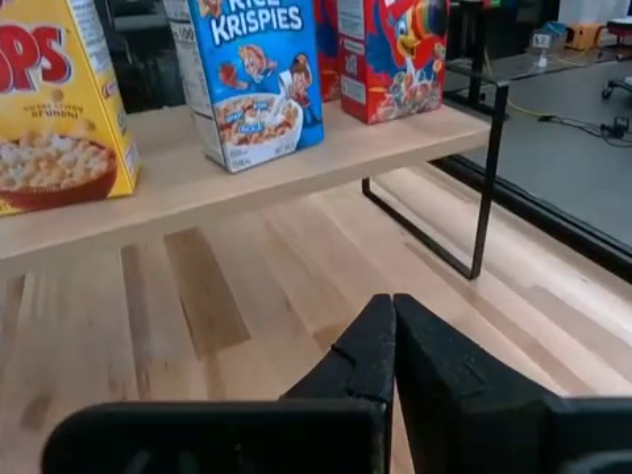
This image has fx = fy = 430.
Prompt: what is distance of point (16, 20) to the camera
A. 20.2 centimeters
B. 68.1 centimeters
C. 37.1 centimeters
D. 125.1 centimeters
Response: A. 20.2 centimeters

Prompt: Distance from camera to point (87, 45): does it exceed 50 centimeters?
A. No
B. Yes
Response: A. No

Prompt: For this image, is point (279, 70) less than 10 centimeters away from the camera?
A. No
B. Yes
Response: A. No

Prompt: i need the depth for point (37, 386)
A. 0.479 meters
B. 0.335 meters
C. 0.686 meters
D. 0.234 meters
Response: B. 0.335 meters

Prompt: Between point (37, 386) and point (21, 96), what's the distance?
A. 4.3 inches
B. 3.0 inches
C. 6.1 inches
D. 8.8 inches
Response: D. 8.8 inches

